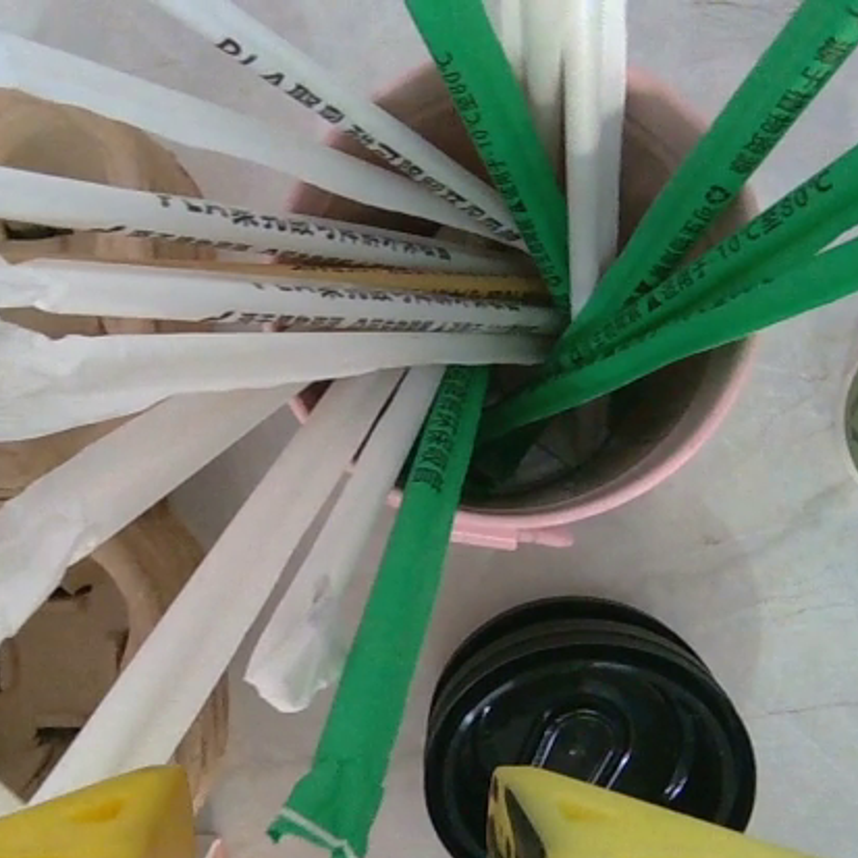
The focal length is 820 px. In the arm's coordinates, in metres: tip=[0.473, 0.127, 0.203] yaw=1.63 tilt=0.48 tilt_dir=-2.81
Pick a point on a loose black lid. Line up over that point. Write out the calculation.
Loose black lid: at (586, 728)
Spot straight below the gripper: (348, 787)
Error right in the picture ≈ 0.051 m
Error up in the picture ≈ -0.032 m, ignoring height (the point only appears above the landing spot because of the viewpoint)
Picture right, in the arm's axes = (cos(yaw), sin(yaw)) = (cos(1.63), sin(1.63)) = (-0.059, 0.998)
Picture up, in the arm's axes = (-sin(yaw), cos(yaw)) = (-0.998, -0.059)
Move = error right × picture right + error up × picture up = 0.051 × (-0.059, 0.998) + (-0.032) × (-0.998, -0.059) = (0.029, 0.053) m
Goal = tip + move = (0.473, 0.127) + (0.029, 0.053) = (0.502, 0.180) m
Distance to move = √(0.029² + 0.053²) = 0.060 m
Lined up before the move (within 0.02 m)? 0.060 ≥ 0.02, so no
